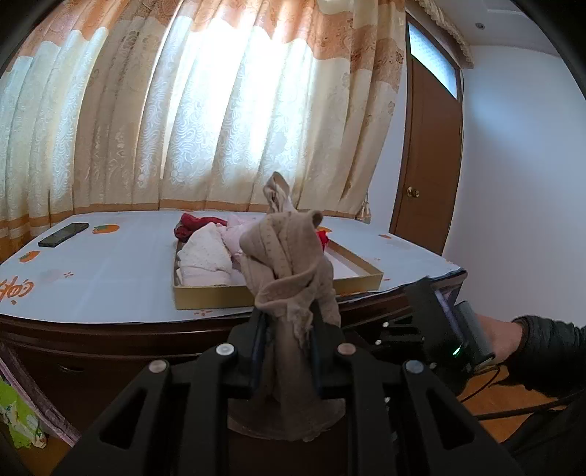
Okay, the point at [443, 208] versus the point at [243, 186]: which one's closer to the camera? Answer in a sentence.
I'd say the point at [243, 186].
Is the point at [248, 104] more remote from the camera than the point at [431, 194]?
no
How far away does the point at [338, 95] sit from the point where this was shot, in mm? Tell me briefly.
700 mm or so.
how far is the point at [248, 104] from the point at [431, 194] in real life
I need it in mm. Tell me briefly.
Looks like 1310 mm.
